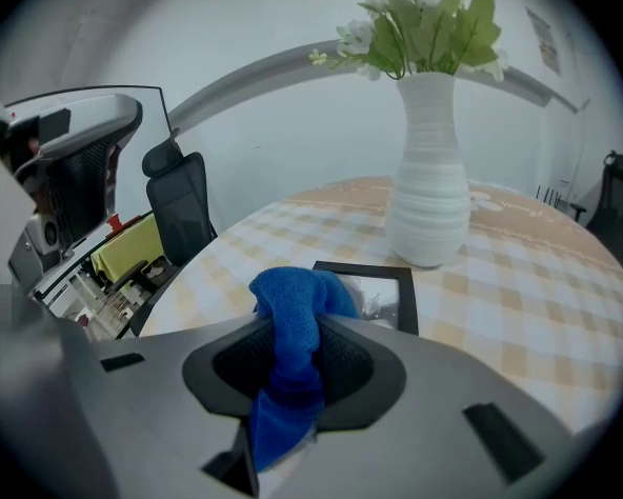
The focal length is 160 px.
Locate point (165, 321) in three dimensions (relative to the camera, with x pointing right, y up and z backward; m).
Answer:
(-0.196, -0.104, -0.159)

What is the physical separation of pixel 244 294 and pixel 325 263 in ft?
0.357

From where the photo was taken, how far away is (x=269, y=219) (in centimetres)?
38.0

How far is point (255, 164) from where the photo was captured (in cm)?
100.1

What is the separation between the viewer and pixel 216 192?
1.151 m

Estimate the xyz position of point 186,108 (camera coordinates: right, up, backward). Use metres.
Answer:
(-0.929, 1.048, -0.719)

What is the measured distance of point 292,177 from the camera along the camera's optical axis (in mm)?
1026

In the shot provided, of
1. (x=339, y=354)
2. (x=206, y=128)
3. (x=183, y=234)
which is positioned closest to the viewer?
(x=339, y=354)

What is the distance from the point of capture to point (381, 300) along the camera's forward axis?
14.2 centimetres

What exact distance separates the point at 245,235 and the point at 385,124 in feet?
3.456

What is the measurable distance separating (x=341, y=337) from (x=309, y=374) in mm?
41

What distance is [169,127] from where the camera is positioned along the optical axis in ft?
2.251

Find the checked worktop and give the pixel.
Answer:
(511, 299)

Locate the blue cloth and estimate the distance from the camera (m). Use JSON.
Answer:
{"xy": [292, 335], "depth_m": 0.089}

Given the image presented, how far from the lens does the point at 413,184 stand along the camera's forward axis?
0.129 metres

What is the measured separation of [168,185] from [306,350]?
2.921 feet

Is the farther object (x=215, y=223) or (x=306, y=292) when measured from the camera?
(x=215, y=223)

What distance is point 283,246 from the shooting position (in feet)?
0.862
